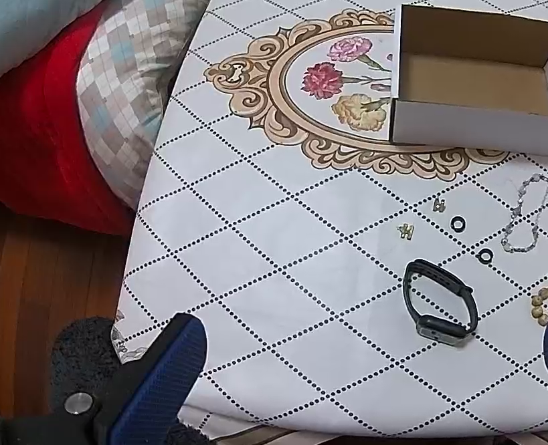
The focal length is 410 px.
**Question:** What distance is the point at x=255, y=224 from the camera at? Give it in m. Use a full sentence.
**Answer:** Seen from the camera, the point at x=255, y=224 lies at a depth of 0.372 meters.

**Question:** What's the range from the camera to the point at x=95, y=66? Give it in m. Use a full sentence.
**Answer:** The point at x=95, y=66 lies at roughly 0.442 meters from the camera.

**Question:** How much distance separates the camera from the point at x=148, y=13? Give it in m. Use a full sentence.
**Answer:** In camera coordinates, the point at x=148, y=13 has a depth of 0.474 meters.

**Question:** How far off is the point at x=476, y=328 from whoever took this picture? Give it in m. Use a full sentence.
**Answer:** The distance between the lens and the point at x=476, y=328 is 0.301 meters.

**Question:** Not the pixel distance, the real one: how far is the point at x=95, y=66 from the point at x=148, y=13? Give it in m. Use a full sentence.
**Answer:** Measured point to point, the point at x=95, y=66 and the point at x=148, y=13 are 0.103 meters apart.

